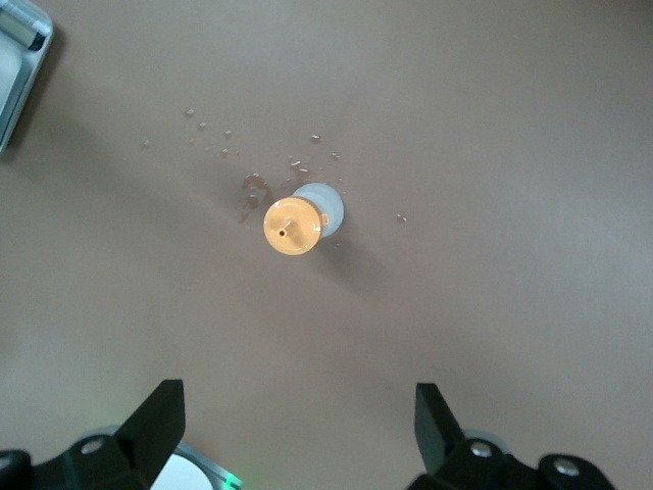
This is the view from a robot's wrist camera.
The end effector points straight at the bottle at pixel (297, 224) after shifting 0.016 m left and 0.057 m up.
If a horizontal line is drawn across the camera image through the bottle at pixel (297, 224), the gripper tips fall below it.
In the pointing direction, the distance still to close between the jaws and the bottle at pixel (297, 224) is 0.199 m.
